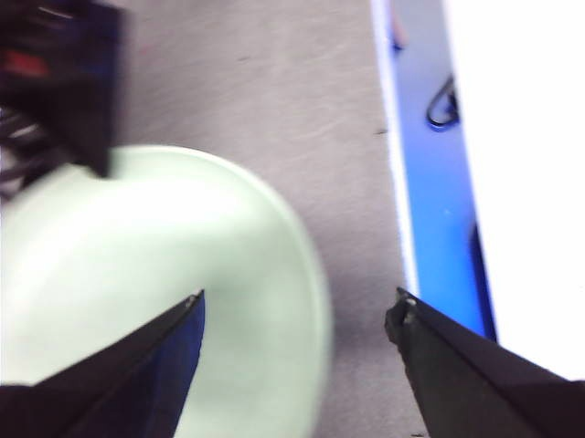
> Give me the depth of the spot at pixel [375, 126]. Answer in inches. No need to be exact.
13 inches from the camera.
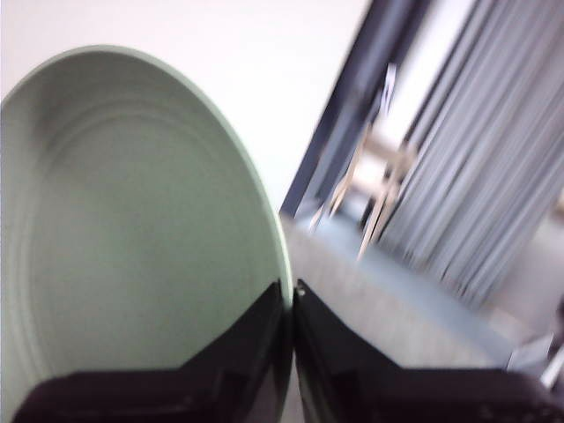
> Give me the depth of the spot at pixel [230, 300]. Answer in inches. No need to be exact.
6 inches from the camera.
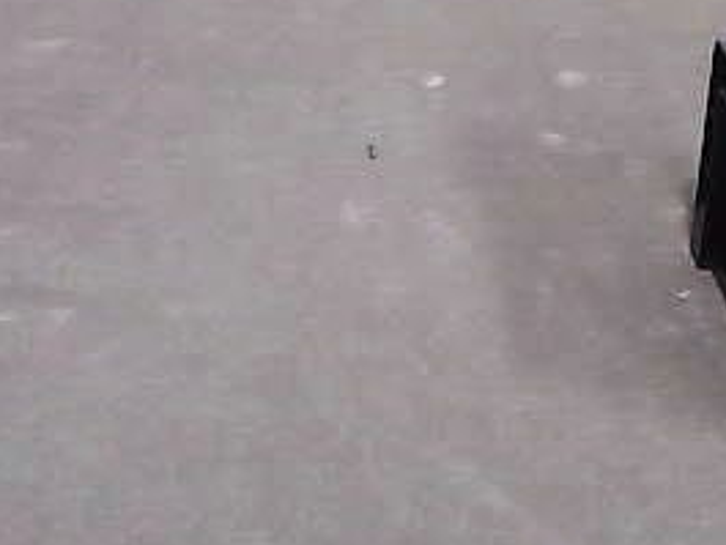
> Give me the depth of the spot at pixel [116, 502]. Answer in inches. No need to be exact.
13 inches from the camera.
